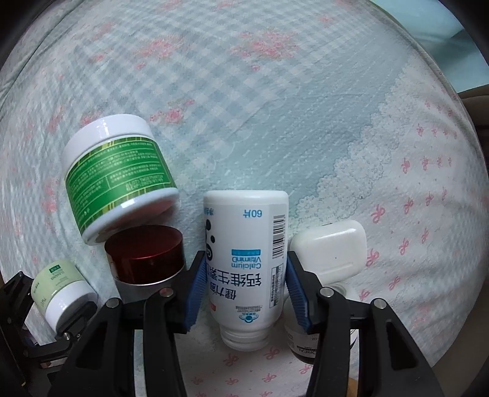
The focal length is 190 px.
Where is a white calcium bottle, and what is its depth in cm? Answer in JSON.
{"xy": [246, 262], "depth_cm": 8.5}
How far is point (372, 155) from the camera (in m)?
0.122
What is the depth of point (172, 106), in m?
0.121
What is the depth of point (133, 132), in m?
0.078
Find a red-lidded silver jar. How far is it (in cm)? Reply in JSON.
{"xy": [145, 260], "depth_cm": 8.0}
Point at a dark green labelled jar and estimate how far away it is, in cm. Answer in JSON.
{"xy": [117, 174], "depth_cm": 6.8}
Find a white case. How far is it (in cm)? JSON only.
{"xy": [331, 247], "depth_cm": 11.0}
